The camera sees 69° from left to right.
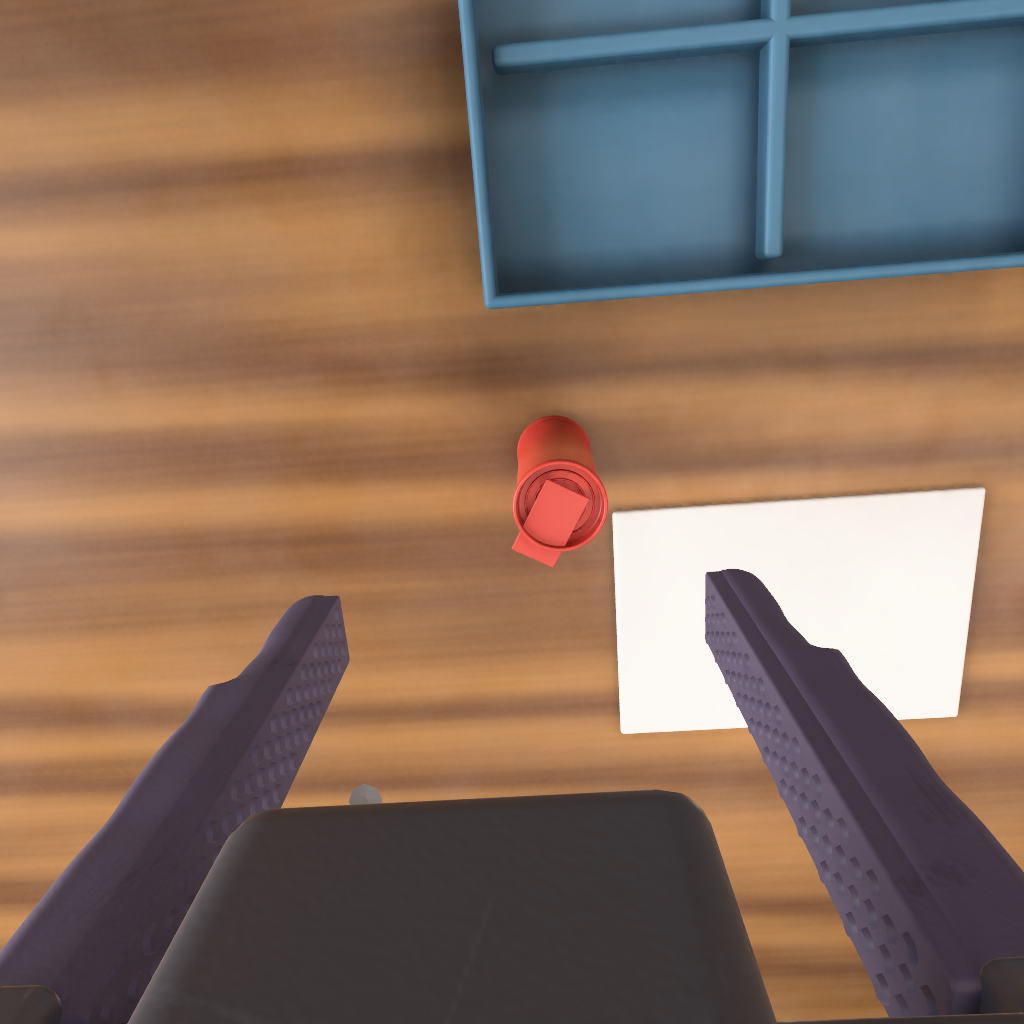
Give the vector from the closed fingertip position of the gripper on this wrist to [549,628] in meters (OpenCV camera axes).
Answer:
(0.013, 0.024, 0.136)

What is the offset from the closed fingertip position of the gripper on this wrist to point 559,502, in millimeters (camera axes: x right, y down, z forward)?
(11, -26, 48)

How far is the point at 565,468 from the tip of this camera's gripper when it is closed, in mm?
60

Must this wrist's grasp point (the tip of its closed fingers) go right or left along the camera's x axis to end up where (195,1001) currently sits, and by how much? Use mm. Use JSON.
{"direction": "left", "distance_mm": 18}

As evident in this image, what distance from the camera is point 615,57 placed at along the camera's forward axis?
0.701 ft

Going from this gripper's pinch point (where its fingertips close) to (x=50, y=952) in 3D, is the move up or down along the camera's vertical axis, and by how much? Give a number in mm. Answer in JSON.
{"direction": "down", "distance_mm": 23}

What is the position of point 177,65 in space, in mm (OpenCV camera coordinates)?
(-110, -147, 243)

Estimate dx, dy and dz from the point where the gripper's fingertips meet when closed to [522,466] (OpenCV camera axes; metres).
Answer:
(0.001, -0.038, 0.065)

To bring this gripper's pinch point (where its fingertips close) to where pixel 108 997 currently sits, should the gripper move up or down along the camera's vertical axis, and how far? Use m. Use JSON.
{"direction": "down", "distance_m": 0.025}

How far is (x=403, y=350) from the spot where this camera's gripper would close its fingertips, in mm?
138

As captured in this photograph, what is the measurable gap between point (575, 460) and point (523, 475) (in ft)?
0.053

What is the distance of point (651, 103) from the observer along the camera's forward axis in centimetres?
22.6

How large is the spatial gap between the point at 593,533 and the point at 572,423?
6.9 cm

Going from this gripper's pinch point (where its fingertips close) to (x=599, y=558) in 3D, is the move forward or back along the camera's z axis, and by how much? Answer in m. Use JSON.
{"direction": "forward", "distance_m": 0.126}

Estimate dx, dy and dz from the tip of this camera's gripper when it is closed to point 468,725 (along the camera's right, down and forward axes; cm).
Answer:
(-2.1, 6.8, 15.1)

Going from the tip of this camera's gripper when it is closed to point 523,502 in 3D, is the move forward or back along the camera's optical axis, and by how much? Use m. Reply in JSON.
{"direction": "forward", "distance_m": 0.050}

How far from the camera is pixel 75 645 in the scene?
1.020 ft

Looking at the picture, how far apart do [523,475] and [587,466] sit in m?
0.019

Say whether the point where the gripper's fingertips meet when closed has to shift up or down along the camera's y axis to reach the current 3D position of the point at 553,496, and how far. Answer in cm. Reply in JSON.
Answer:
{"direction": "up", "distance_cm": 2.8}

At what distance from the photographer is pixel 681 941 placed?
0.037m
